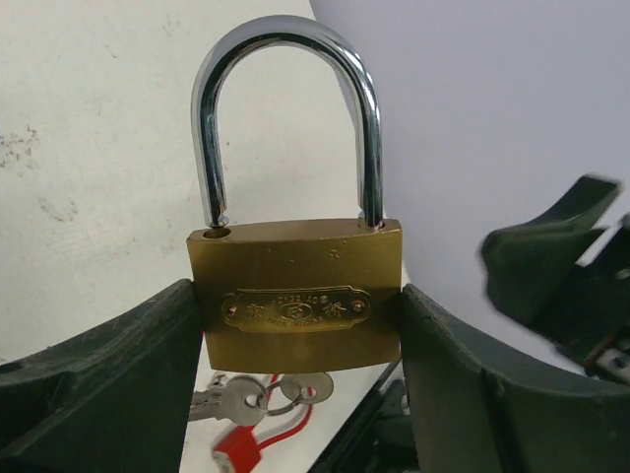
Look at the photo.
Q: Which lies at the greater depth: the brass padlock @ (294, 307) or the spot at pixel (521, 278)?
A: The spot at pixel (521, 278) is the farther one.
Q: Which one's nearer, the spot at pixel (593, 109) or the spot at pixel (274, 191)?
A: Going with the spot at pixel (274, 191).
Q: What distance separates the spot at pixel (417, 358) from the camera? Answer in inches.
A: It's about 4.4in away.
